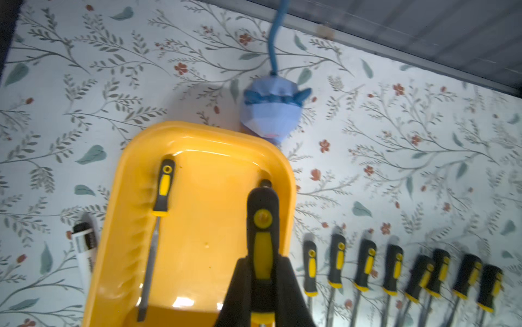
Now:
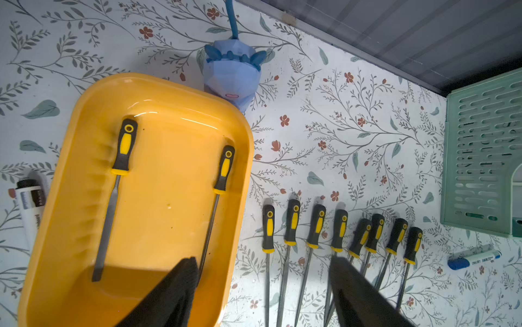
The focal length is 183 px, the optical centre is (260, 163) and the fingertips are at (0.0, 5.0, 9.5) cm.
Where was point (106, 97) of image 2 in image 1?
[147, 144]
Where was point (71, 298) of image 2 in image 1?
out of view
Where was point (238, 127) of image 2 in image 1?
[276, 162]
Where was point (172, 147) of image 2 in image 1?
[208, 183]
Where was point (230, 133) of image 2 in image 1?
[266, 165]
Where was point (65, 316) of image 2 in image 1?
out of view
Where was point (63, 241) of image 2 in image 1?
[112, 285]
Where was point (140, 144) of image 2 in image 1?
[178, 182]
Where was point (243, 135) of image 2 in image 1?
[281, 170]
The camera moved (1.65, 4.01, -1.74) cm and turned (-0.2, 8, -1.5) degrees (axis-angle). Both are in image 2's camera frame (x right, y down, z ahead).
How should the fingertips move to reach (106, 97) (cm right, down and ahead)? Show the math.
Match in image 1: (147, 144)
Lens distortion: small
Without the rotation = (147, 144) rotated by (0.2, -8, 1.5) degrees = (109, 138)
Parallax in y = 138 - 97 = 41 px
Pixels from centre = 138 - 163 = -25 px
Depth = (focal length * move down - pixels from centre * move ahead) / parallax = (183 * 4.01 - (-25) * (-1.74)) / 41 = (733.83 - 43.5) / 41 = 690.33 / 41 = 16.8 cm
Right of the camera: about -14.2 cm
Down from the camera: about -5.7 cm
From the fingertips = (right, down, depth) - fingertips = (-14.2, -5.7, 16.8) - (0.0, 5.0, 9.5) = (-14.2, -10.7, 7.3) cm
Would closing now pinch that exact spot? no
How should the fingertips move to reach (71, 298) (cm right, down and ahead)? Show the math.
Match in image 1: out of view, so can't triangulate
Estimated depth: about 18.4 cm
Right of the camera: about -19.1 cm
Down from the camera: about 12.7 cm
From the fingertips = (right, down, depth) - fingertips = (-19.1, 12.7, 18.4) - (0.0, 5.0, 9.5) = (-19.1, 7.7, 8.9) cm
Would closing now pinch that exact spot? no
